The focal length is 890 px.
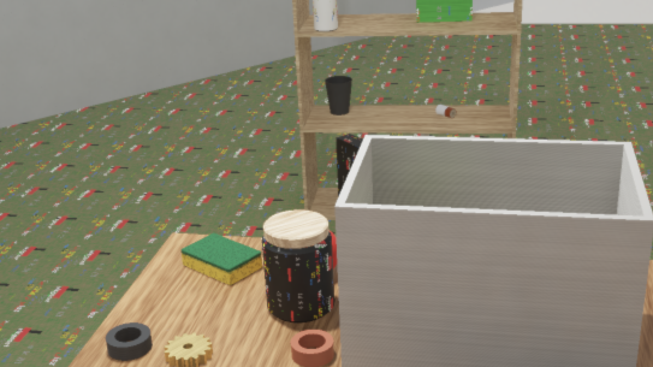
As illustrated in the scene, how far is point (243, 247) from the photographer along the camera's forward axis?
1.231 m

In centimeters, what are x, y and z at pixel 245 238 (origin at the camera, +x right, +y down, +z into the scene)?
(-11.9, 8.2, 131.1)

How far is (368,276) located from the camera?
90.8 centimetres

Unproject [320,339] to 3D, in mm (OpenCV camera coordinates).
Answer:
(-7, 183, 1038)

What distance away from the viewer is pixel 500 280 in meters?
0.882

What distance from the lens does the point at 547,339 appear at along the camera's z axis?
2.947 feet

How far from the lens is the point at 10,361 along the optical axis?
232.4 centimetres

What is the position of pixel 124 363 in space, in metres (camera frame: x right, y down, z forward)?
(-0.236, 0.211, 1.030)

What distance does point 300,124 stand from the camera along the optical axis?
9.500 ft

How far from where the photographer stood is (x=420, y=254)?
0.887 meters

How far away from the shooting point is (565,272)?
864 mm

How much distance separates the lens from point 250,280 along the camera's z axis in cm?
119.6
